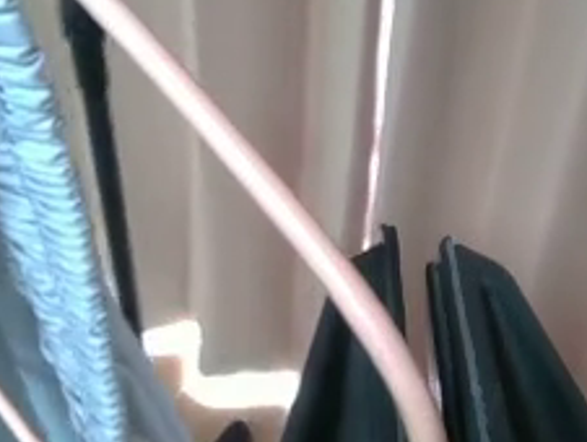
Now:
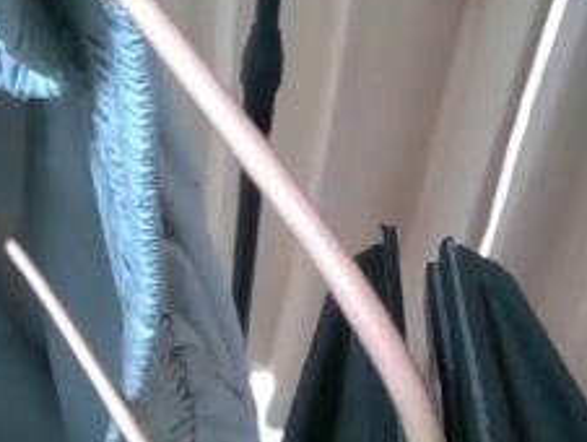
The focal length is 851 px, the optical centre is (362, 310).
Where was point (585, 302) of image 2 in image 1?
[484, 204]
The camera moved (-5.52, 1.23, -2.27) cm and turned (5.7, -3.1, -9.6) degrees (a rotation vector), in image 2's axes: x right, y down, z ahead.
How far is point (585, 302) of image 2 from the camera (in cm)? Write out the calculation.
Same point in image 1: (484, 204)
Lens distortion: small
Without the rotation = (484, 204) rotated by (-5.7, 3.1, 9.6) degrees = (539, 314)
Disparity in x = 539 - 585 = -46 px
Pixels from centre = 539 - 362 = 177 px
Depth = (focal length * move right - pixels from centre * move ahead) / disparity = (851 * (-5.52) - 177 * (-2.27)) / (-46) = (-4697.52 - (-401.79)) / (-46) = -4295.73 / (-46) = 93.4 cm
